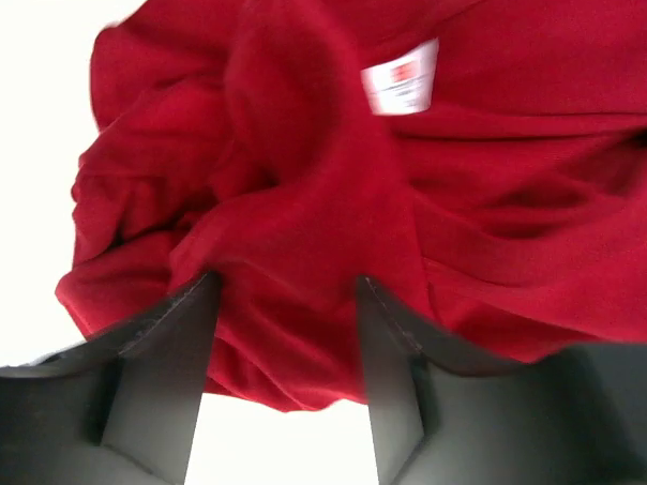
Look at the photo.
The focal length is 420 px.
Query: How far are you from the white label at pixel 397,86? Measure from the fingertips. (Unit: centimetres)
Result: The gap from the gripper tips to the white label at pixel 397,86 is around 7.9 cm.
